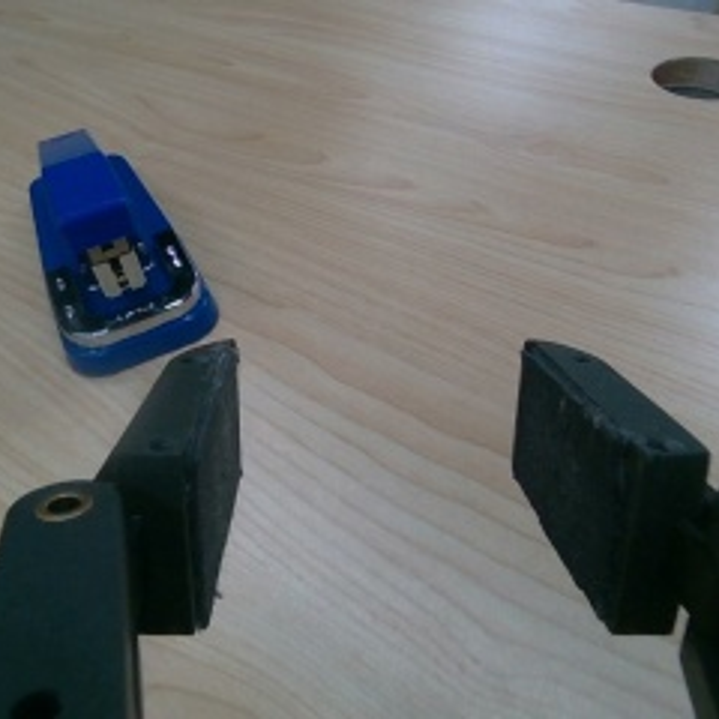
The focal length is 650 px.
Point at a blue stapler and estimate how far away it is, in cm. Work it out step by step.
Location: (133, 307)
Opposite edges: (45, 270), (168, 221)
Span in the image = √((168 - 45)² + (270 - 221)²) = 132 px
True span ≈ 5.1 cm
Depth = focal length × true span / span in the image = 650 × 5.1 / 132 = 25.1 cm
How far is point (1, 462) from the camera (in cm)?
21.4
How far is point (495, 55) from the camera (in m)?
0.377
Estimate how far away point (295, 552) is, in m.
0.184
